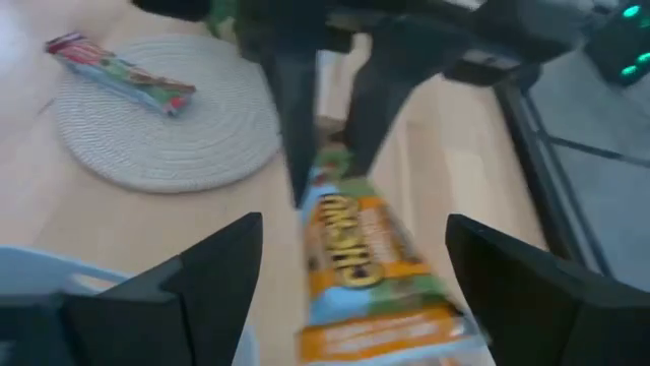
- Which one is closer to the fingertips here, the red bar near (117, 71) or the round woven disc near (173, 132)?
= round woven disc
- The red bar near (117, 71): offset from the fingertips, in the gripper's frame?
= left by 19.4 cm, up by 4.6 cm, forward by 20.9 cm
